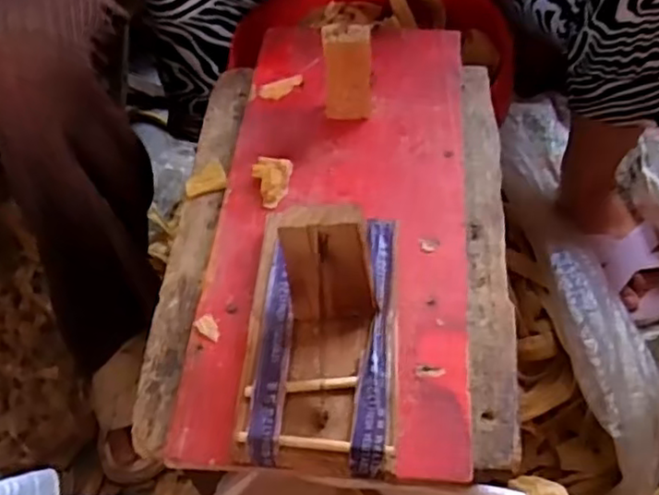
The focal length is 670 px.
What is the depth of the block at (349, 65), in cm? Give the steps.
Edges: (345, 24), (348, 120)
True span: about 7.0 cm
Span in the image = sqrt((348 - 345)^2 + (120 - 24)^2) = 96 px
Distance from the camera = focal length * true span / span in the image = 670 * 7.0 / 96 = 48.9 cm
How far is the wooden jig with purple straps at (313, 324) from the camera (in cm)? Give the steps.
Edges: (315, 205), (313, 472)
True span: about 14.5 cm
Span in the image = sqrt((315 - 313)^2 + (472 - 205)^2) = 267 px
Distance from the camera = focal length * true span / span in the image = 670 * 14.5 / 267 = 36.4 cm
